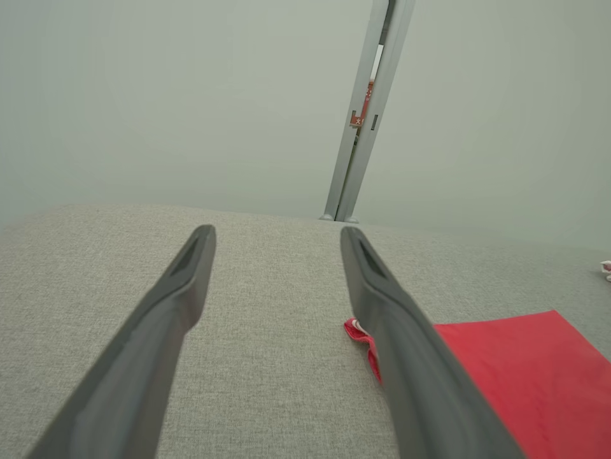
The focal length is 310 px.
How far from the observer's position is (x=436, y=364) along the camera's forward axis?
66 mm

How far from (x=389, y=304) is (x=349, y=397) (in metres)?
0.190

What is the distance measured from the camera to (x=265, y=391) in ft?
0.738

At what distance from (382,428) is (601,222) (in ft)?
3.637

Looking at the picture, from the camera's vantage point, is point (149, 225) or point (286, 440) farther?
point (149, 225)

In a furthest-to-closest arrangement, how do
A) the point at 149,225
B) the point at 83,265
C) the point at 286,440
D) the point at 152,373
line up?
the point at 149,225 > the point at 83,265 > the point at 286,440 > the point at 152,373

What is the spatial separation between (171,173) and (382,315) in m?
0.738

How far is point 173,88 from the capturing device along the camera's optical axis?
2.056 ft

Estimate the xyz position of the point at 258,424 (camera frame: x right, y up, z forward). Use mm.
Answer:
(-31, -129, 204)

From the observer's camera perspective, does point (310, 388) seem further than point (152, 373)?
Yes

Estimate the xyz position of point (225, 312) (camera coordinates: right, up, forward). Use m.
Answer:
(-0.072, -0.075, 0.277)

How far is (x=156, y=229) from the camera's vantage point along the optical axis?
37.8 cm

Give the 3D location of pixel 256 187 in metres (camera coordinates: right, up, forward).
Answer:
(-0.123, 0.105, 0.763)

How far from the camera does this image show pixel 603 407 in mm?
258

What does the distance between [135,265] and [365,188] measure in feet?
2.022

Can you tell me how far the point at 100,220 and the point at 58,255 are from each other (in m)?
0.086

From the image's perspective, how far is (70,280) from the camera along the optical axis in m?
0.273

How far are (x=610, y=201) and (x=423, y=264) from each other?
34.50 inches

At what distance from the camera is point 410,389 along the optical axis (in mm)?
65

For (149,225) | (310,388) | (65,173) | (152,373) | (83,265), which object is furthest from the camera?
(65,173)

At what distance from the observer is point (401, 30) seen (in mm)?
642

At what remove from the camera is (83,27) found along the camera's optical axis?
0.543 m

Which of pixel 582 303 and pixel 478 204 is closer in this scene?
pixel 582 303
